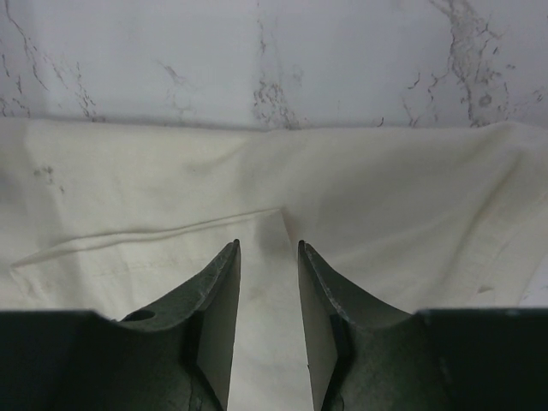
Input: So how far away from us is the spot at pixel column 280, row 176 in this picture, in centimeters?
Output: Approx. 16.5 centimeters.
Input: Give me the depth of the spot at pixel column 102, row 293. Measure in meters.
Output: Approx. 0.221 meters.
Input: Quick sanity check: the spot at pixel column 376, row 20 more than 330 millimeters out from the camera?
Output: No.
